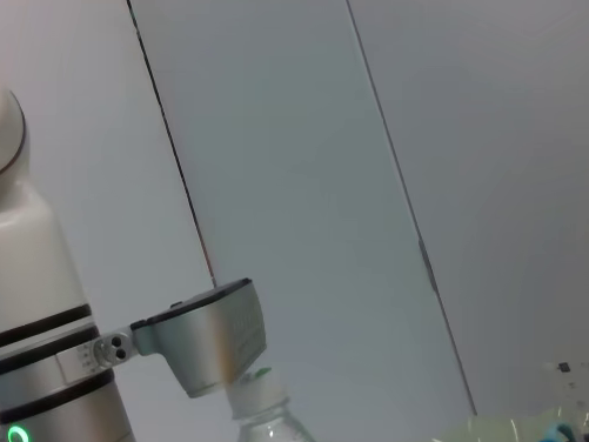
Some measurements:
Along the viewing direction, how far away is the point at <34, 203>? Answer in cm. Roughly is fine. I'd say 35 cm.
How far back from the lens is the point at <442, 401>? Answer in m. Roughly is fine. 0.66 m from the camera.
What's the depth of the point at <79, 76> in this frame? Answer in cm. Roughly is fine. Estimated at 90 cm.
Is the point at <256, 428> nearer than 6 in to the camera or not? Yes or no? No
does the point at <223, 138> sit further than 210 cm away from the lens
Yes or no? No
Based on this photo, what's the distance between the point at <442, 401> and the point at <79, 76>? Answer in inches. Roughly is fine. They're about 23 in apart.
